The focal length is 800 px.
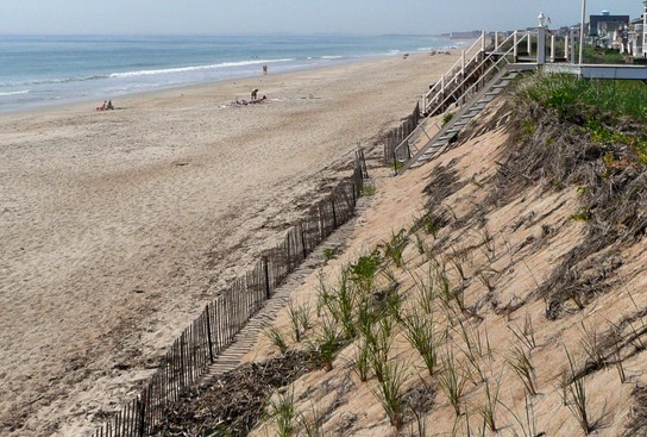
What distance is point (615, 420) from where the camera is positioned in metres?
5.56

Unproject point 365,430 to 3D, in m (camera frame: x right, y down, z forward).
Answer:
(0.38, 1.88, 7.22)

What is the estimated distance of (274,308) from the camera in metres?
12.8

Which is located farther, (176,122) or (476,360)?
(176,122)

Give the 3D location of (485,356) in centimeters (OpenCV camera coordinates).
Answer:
(150, 127, 745)

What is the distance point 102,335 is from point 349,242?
16.3ft

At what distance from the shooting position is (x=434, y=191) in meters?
15.9

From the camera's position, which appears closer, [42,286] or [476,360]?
[476,360]

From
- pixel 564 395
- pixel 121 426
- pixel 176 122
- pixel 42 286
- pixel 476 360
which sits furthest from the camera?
pixel 176 122

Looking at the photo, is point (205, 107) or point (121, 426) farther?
point (205, 107)

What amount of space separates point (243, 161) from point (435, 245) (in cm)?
1914

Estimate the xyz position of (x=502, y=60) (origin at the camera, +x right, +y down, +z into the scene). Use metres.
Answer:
(4.74, -4.19, 20.99)

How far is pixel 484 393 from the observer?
272 inches

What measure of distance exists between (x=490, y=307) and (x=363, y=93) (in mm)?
49742

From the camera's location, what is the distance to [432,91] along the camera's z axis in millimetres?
25689

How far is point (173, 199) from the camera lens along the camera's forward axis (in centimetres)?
2374

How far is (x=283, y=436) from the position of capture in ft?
25.0

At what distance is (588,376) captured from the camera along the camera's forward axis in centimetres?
622

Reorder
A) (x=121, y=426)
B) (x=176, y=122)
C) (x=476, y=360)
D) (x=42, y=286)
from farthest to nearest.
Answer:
(x=176, y=122), (x=42, y=286), (x=121, y=426), (x=476, y=360)

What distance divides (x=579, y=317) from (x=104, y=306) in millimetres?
9942

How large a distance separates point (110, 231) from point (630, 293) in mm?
15599

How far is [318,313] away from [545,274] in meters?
3.71

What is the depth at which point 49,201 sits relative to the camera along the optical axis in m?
24.4
